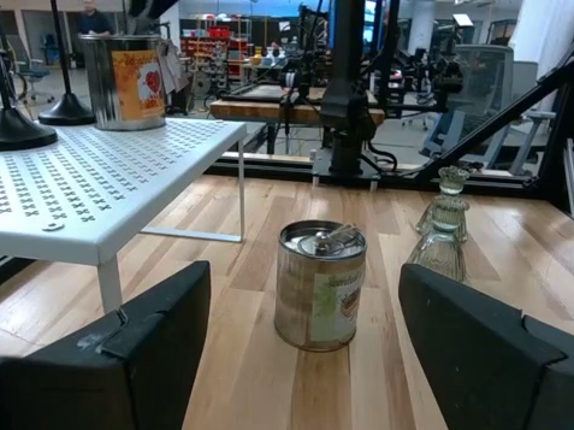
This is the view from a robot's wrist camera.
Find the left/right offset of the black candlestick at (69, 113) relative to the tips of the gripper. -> left 24.0 cm
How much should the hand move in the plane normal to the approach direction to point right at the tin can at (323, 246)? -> right 2.9 cm / down 7.2 cm
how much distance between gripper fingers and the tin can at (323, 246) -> approximately 20.9 cm
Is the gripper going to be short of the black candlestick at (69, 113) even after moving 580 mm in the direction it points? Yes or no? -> no
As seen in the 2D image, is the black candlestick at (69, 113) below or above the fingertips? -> above
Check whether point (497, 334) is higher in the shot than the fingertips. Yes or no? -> no
